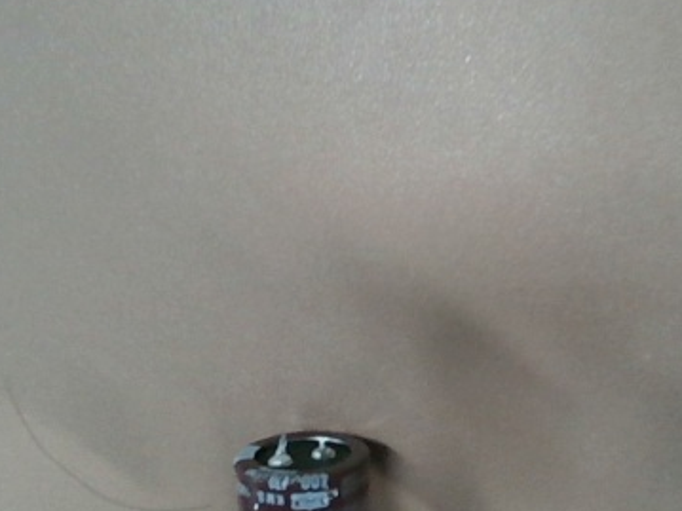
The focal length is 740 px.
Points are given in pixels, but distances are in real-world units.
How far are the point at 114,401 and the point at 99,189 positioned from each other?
2.14 inches

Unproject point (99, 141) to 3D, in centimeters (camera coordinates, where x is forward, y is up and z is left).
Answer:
(18.5, 2.7, 5.8)

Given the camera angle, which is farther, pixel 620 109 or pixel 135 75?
pixel 135 75

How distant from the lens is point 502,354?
0.532 ft

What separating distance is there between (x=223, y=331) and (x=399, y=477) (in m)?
0.06

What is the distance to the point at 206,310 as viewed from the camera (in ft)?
0.60

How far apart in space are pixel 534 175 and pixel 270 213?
0.199ft

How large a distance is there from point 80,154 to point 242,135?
43mm

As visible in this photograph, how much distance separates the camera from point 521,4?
6.05 inches

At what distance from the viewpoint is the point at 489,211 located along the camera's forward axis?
16.0 cm

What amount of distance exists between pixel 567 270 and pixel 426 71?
0.05 metres

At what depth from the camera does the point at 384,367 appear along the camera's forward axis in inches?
6.71

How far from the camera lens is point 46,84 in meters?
0.19

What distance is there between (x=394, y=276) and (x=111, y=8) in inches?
3.59

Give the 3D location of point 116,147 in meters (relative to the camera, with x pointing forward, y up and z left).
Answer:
(0.184, 0.026, 0.054)

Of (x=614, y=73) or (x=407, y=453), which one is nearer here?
(x=614, y=73)

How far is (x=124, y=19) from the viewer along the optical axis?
0.18m

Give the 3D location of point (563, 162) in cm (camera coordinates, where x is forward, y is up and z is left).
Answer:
(15.4, 1.9, -4.7)

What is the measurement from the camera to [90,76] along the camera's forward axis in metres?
0.18

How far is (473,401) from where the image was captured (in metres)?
0.17

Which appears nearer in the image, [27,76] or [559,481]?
[559,481]
